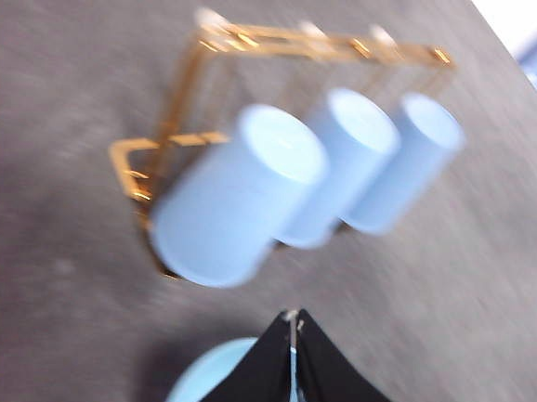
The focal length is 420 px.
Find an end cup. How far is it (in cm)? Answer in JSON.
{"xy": [235, 209], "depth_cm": 24.7}
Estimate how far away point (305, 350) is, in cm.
9.7
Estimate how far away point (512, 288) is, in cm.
52.9
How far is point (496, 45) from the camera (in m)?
0.907
